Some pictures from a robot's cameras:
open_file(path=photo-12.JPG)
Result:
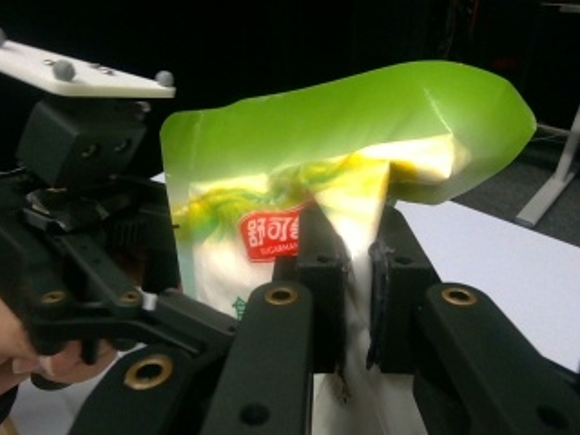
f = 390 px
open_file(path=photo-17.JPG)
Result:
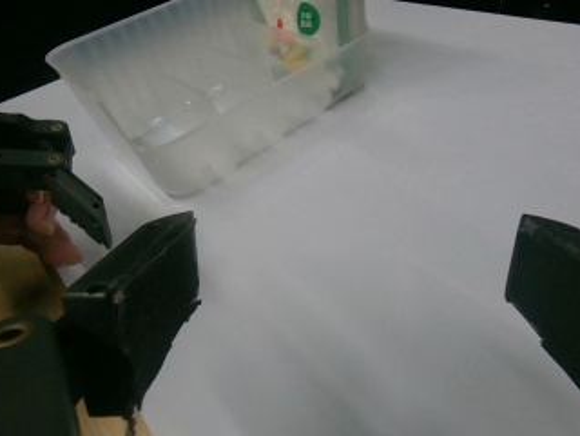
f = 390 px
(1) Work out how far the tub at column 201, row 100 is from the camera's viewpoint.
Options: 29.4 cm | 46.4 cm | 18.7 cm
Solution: 29.4 cm
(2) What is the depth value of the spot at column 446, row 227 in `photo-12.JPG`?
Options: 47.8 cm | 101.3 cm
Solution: 47.8 cm
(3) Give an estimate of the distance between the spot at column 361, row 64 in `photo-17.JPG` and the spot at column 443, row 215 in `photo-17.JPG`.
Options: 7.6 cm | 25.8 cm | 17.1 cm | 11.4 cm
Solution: 17.1 cm
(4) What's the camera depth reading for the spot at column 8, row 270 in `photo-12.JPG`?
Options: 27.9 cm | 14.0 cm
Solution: 14.0 cm
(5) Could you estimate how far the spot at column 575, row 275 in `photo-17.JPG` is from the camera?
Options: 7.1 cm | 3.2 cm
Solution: 7.1 cm
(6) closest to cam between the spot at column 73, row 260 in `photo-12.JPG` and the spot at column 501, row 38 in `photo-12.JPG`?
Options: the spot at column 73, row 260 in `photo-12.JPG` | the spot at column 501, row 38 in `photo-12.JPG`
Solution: the spot at column 73, row 260 in `photo-12.JPG`
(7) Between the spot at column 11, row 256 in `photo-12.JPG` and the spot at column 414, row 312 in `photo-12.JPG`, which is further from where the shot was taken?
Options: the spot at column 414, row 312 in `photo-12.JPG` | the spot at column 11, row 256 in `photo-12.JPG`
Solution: the spot at column 11, row 256 in `photo-12.JPG`
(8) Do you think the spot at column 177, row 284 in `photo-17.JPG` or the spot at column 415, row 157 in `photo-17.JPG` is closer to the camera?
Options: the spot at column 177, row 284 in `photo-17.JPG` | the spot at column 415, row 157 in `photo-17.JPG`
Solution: the spot at column 177, row 284 in `photo-17.JPG`
